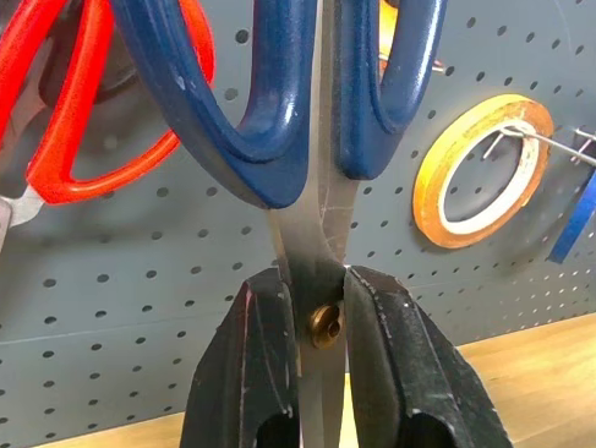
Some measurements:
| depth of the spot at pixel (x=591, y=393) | 441 millimeters |
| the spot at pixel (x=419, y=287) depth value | 355 millimeters |
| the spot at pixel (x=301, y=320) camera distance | 102 millimeters |
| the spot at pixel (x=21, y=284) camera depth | 214 millimeters |
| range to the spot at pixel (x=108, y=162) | 198 millimeters |
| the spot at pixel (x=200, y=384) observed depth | 70 millimeters |
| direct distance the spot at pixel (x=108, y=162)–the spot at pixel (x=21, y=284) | 74 millimeters |
